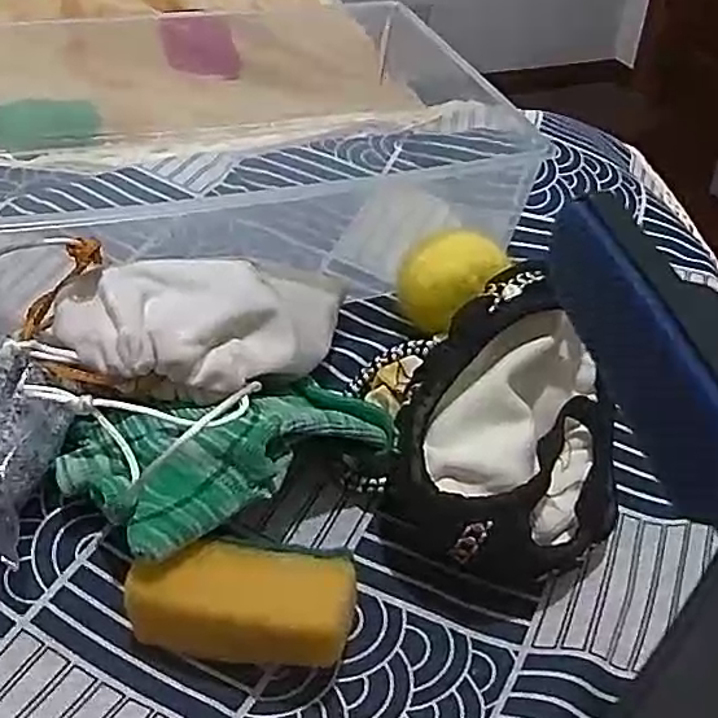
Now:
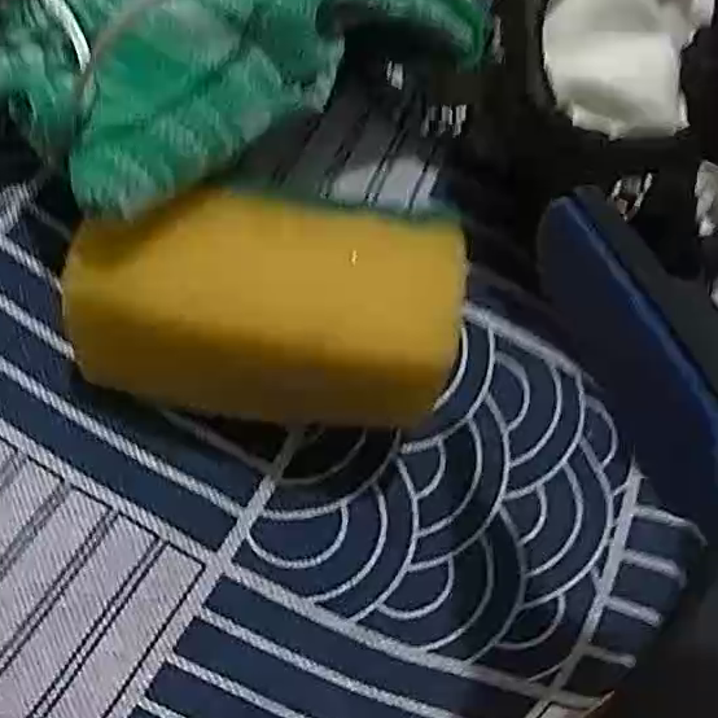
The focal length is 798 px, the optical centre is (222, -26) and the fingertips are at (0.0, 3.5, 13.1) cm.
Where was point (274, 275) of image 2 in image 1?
[244, 588]
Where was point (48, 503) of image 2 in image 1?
[114, 707]
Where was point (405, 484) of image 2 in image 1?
[339, 700]
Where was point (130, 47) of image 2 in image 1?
[161, 470]
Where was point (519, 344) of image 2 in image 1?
[423, 617]
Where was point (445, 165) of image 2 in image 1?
[377, 509]
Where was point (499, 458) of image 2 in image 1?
[406, 686]
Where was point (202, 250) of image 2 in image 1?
[202, 574]
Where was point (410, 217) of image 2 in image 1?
[326, 553]
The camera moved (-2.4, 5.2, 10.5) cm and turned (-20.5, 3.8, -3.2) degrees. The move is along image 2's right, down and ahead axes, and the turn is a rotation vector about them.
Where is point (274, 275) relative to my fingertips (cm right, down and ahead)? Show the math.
Match in image 1: (244, 588)
Lens distortion: too large to triangulate
Estimated depth ≈ 11.5 cm
Right of the camera ≈ 0.8 cm
Down from the camera ≈ 4.6 cm
Offset = (right, down, depth) - fingertips = (0.8, 4.6, 11.5) - (0.0, 3.5, 13.1) = (0.8, 1.1, -1.6) cm
Between the fingers? yes
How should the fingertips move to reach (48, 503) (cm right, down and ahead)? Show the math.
Match in image 1: (114, 707)
Lens distortion: too large to triangulate
Estimated depth ≈ 11.6 cm
Right of the camera ≈ -3.1 cm
Down from the camera ≈ 9.4 cm
Offset = (right, down, depth) - fingertips = (-3.1, 9.4, 11.6) - (0.0, 3.5, 13.1) = (-3.1, 5.9, -1.5) cm
Between the fingers? no
